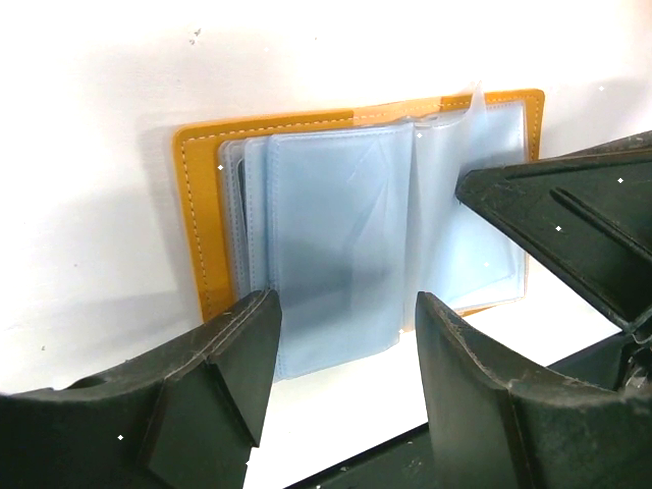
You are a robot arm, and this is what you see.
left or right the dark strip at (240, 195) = left
